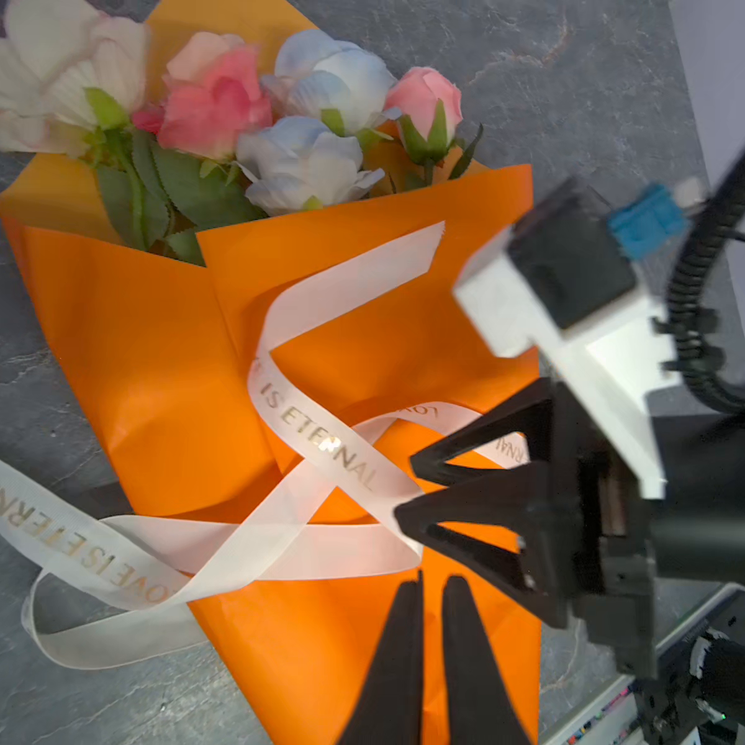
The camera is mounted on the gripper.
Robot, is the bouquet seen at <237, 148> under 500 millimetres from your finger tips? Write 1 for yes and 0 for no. 1
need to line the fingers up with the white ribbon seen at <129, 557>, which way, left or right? It's left for the white ribbon seen at <129, 557>.
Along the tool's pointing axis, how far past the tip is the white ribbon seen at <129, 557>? Looks like 86 millimetres.
